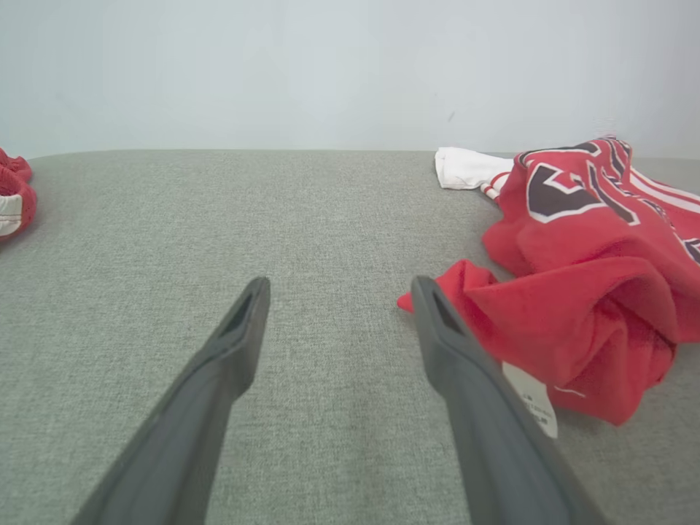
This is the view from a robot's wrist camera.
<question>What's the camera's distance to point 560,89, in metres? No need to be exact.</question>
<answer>Approx. 0.58 metres</answer>
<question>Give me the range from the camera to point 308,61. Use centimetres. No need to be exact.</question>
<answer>Approx. 51 centimetres</answer>
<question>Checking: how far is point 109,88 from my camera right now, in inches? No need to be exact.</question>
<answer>Approx. 20 inches</answer>
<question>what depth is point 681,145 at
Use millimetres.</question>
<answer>Approx. 657 millimetres</answer>
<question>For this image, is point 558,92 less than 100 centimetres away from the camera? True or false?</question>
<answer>True</answer>
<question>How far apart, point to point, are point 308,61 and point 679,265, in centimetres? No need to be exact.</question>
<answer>Approx. 50 centimetres</answer>
